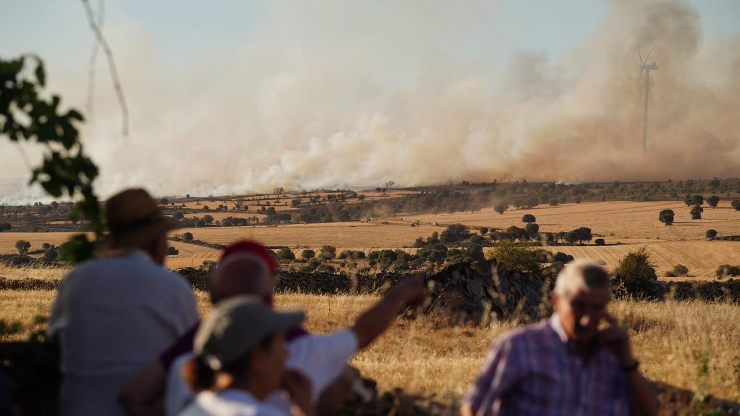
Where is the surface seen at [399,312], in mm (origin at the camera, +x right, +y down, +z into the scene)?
(612, 2131, 14648)

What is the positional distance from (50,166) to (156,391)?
1.87 meters

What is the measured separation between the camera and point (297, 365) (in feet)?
9.74

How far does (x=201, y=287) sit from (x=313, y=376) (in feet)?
57.1

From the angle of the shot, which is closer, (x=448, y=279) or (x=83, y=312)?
(x=83, y=312)

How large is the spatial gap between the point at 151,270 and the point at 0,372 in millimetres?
884

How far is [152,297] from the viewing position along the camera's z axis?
11.1 ft

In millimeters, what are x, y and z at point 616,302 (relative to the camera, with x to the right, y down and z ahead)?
(5566, 2146, 16188)

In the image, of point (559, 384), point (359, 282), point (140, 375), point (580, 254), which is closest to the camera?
point (140, 375)

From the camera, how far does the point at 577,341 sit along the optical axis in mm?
3721

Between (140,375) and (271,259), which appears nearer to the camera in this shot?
(140,375)

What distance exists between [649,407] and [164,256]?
269 centimetres

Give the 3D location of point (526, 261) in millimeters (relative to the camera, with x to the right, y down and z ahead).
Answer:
(5591, 1897, 25625)

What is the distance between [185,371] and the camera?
2.56 m

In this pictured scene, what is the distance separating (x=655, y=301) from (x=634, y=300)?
968mm

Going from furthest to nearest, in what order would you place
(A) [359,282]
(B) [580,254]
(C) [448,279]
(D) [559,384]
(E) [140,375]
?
(B) [580,254] → (A) [359,282] → (C) [448,279] → (D) [559,384] → (E) [140,375]

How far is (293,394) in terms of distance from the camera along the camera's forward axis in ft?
8.93

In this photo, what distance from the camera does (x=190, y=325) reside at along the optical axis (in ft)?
11.6

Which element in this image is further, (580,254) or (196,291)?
(580,254)

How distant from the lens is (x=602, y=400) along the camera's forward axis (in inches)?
147

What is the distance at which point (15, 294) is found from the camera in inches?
615

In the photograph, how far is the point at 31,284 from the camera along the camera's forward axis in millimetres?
18359

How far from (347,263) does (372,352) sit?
4192 cm
